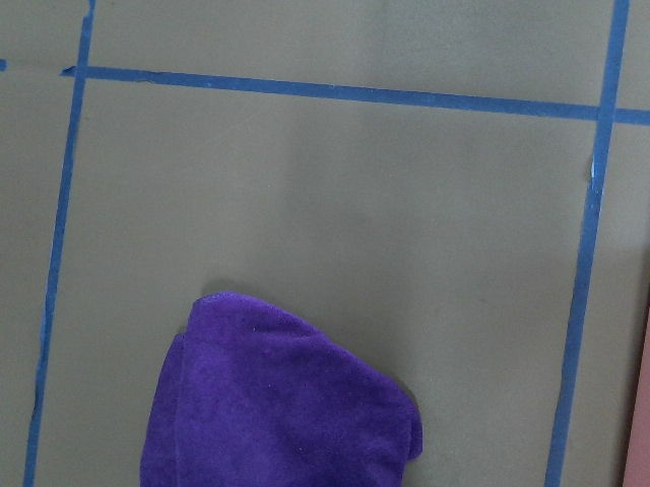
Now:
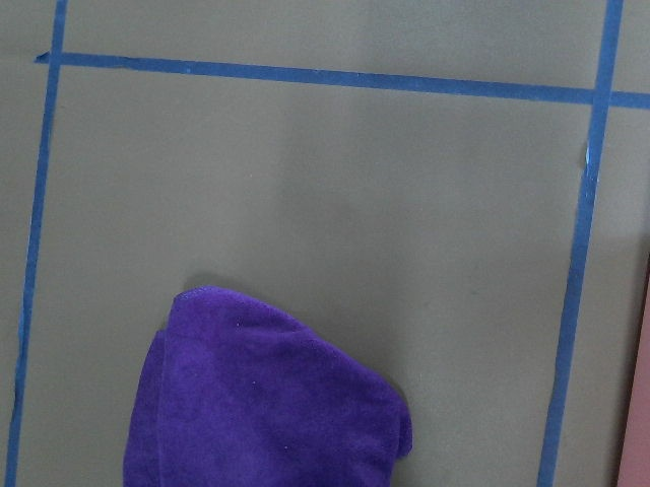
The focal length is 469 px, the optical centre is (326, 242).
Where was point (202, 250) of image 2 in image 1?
[220, 257]
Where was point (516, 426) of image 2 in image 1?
[523, 430]
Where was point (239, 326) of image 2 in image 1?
[255, 330]
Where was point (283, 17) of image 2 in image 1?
[301, 35]
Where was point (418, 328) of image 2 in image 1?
[429, 334]
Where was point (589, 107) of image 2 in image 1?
[594, 123]
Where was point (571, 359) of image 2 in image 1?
[577, 365]
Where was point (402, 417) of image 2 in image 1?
[413, 420]
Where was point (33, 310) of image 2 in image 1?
[54, 314]
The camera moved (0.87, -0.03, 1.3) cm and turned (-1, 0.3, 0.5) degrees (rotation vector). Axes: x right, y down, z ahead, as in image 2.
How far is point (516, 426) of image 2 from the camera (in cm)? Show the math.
Match in image 1: (523, 430)
Lens distortion: small
With the camera's turn undone = (523, 430) rotated by (1, -0.3, -0.5) degrees = (520, 418)
Parallax in y = 418 - 426 = -8 px, too small to triangulate
Depth: about 32.0 cm
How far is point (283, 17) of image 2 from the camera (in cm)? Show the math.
Match in image 1: (301, 35)
Lens distortion: small
With the camera's turn undone = (301, 35) rotated by (1, -0.3, -0.5) degrees = (296, 25)
Parallax in x = 296 - 283 = 13 px
Pixels from centre = 296 - 326 = -30 px
Depth = (focal length * move right - pixels from centre * move ahead) / parallax = (469 * 0.87 - (-30) * 1.3) / 13 = (408.03 - (-39)) / 13 = 447.03 / 13 = 34.4 cm
